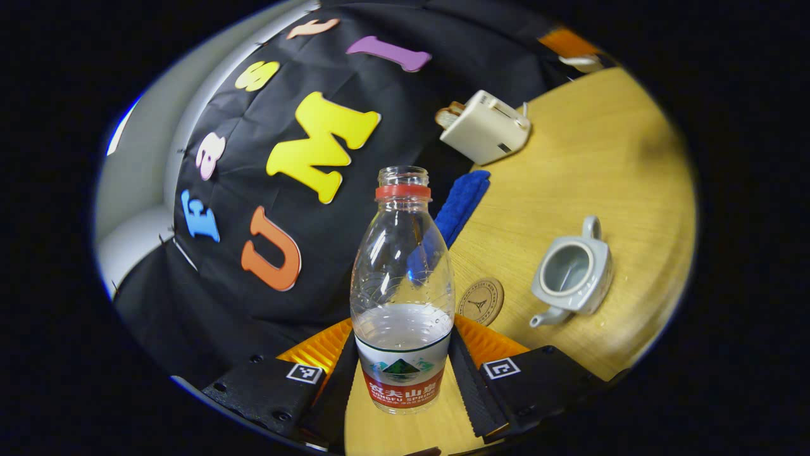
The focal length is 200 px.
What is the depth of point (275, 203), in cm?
57.9
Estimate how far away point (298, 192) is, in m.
0.570
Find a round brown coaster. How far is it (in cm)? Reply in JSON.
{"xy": [482, 298], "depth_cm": 25.6}
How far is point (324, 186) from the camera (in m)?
0.562
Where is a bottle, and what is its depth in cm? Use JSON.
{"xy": [403, 290], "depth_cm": 8.9}
